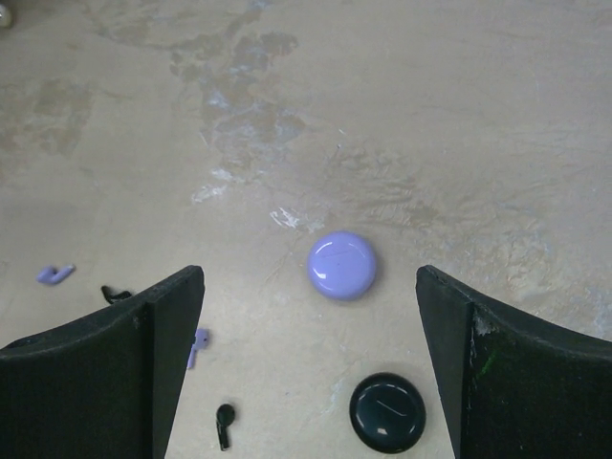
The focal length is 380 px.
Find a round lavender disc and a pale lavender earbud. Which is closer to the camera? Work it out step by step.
Round lavender disc: at (340, 258), depth ≈ 26.3 cm
Pale lavender earbud: at (203, 338), depth ≈ 29.1 cm
Depths: 26.3 < 29.1
Closer: round lavender disc
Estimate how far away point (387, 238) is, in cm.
28.0
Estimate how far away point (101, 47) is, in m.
0.386
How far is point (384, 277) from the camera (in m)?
0.274
